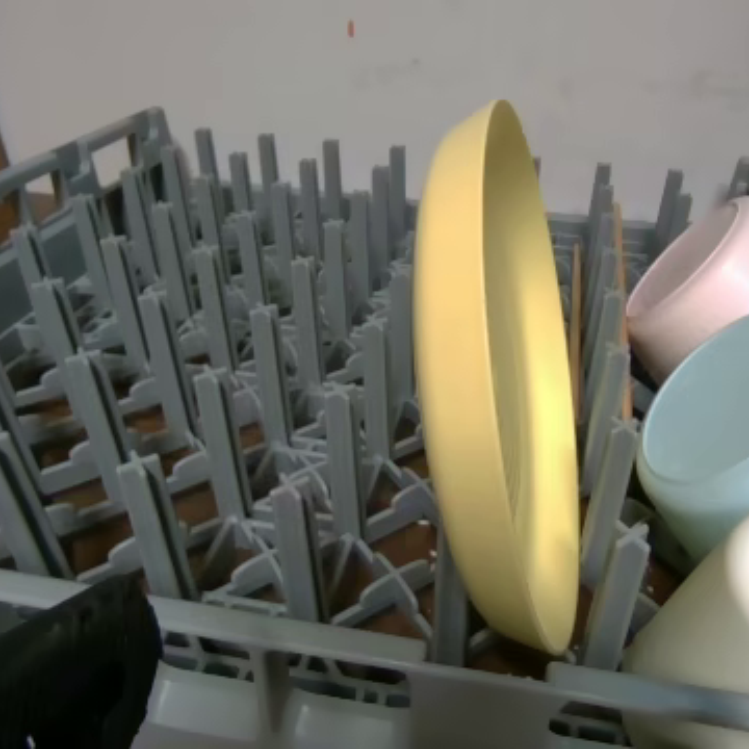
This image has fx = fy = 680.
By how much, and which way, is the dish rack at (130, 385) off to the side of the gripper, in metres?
left: 0.194
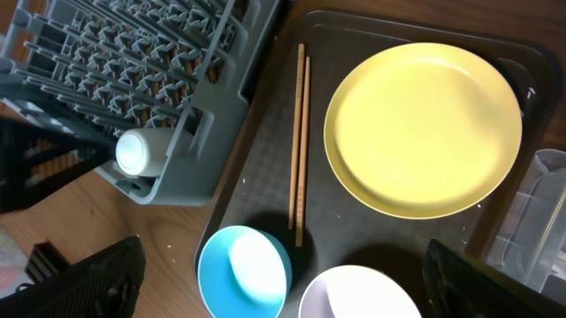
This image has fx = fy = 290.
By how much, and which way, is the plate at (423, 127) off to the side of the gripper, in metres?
right: 0.153
